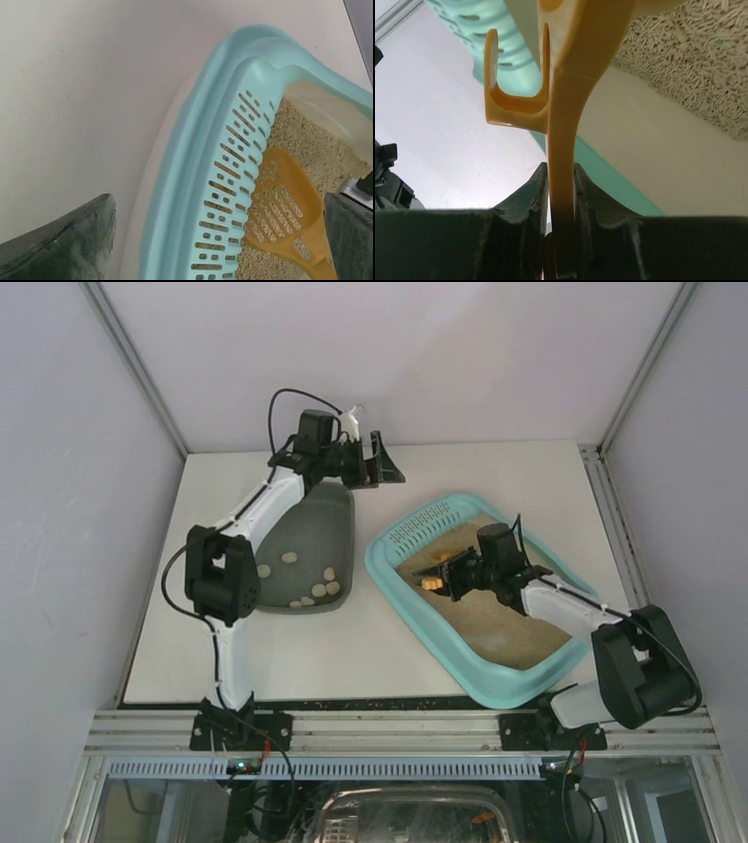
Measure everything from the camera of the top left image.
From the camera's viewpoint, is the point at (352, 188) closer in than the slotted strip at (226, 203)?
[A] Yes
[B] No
[B] No
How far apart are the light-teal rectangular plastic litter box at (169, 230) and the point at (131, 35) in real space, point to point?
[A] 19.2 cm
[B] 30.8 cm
[A] 19.2 cm
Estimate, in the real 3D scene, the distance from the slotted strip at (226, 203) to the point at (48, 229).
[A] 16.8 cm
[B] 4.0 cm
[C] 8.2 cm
[A] 16.8 cm
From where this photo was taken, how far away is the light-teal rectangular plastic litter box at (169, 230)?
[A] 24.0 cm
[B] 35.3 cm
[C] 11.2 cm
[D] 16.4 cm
[A] 24.0 cm
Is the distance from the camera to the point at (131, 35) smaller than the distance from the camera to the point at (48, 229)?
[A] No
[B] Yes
[A] No
